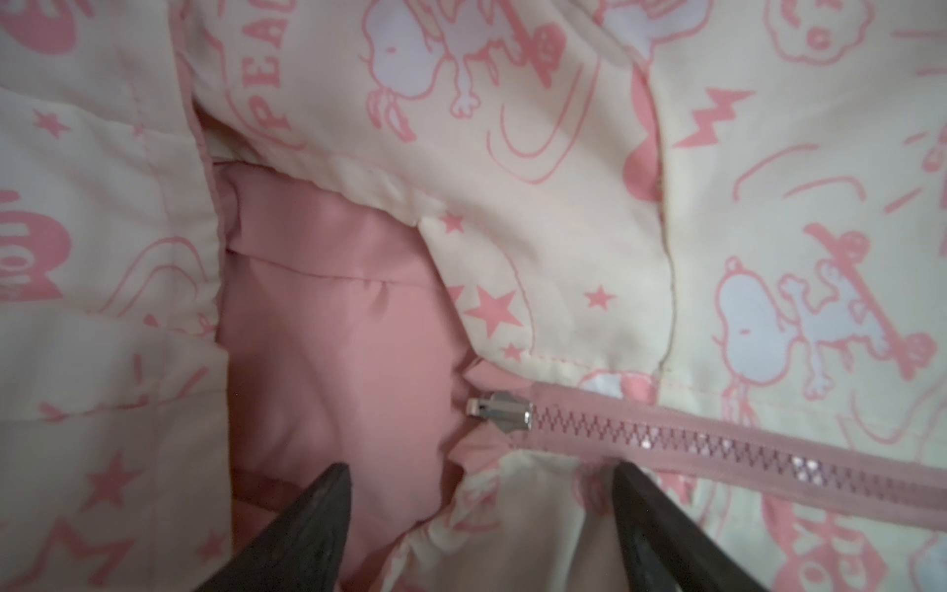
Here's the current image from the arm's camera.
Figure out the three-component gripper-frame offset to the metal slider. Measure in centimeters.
Right: 0.8 centimetres; up: 1.5 centimetres; forward: 1.0 centimetres
